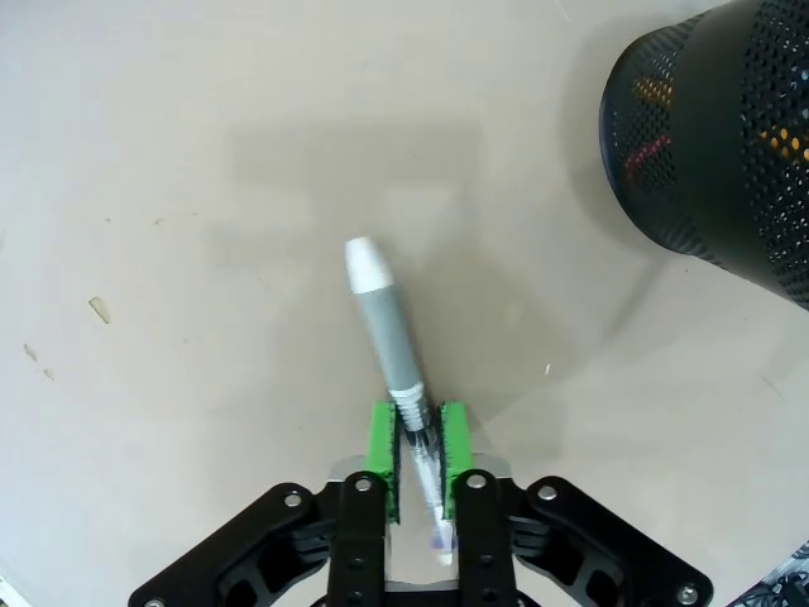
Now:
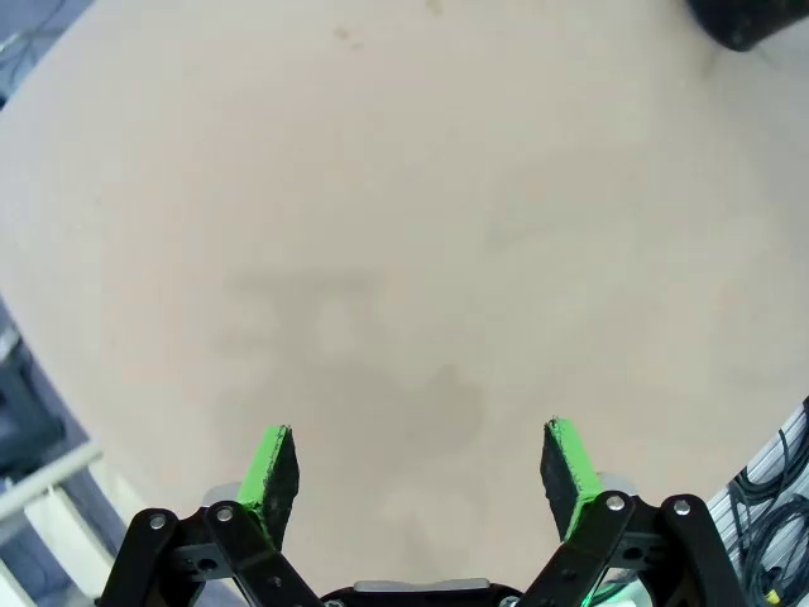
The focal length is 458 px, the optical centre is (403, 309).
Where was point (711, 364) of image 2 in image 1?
out of view
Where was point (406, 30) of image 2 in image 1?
[80, 354]
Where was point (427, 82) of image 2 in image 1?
[124, 427]
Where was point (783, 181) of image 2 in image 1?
[727, 460]
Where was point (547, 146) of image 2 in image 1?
hidden
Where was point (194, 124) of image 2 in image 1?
out of view
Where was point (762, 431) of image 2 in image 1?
out of view
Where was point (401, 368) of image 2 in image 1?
out of view
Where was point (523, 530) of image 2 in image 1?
out of view
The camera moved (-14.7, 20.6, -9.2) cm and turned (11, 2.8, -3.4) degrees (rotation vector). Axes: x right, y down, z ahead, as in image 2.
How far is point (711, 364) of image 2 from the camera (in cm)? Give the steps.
In image 1: out of view, so can't triangulate
Estimated depth ~ 26.6 cm
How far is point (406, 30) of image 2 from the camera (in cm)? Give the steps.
In image 1: (80, 354)
Lens distortion: too large to triangulate
Estimated depth ~ 23.8 cm
